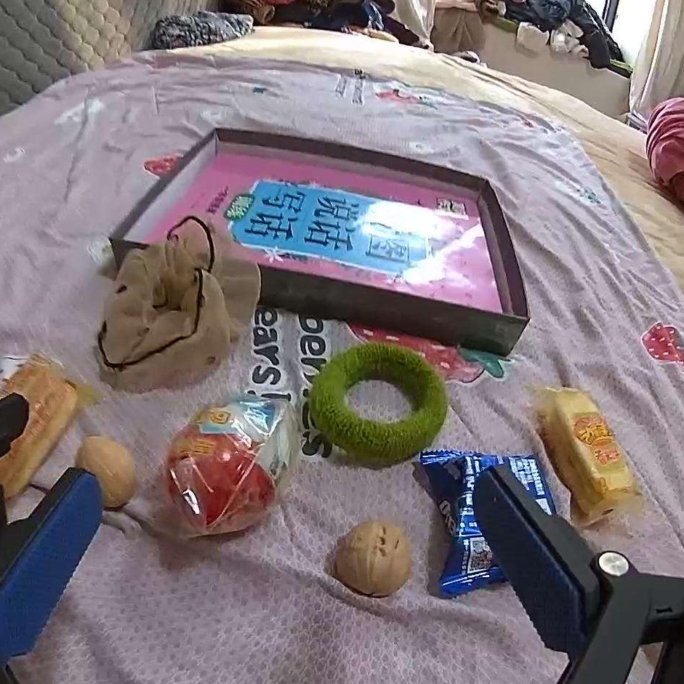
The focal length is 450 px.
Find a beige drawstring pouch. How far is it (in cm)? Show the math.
Position in the image: (168, 315)
Edges: (148, 391), (212, 222)
Size in pixels = sqrt((212 - 148)^2 + (391 - 222)^2) = 181 px
True size ≈ 10.8 cm
Depth = focal length * true size / size in pixels = 450 * 10.8 / 181 = 26.9 cm
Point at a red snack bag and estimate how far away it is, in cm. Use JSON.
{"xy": [233, 469], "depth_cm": 16.4}
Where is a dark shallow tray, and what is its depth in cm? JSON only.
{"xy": [388, 310], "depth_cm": 29.0}
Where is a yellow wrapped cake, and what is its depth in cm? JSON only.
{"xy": [585, 451], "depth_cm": 19.9}
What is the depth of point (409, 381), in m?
0.252
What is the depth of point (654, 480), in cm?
20.6
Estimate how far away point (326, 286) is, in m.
0.288
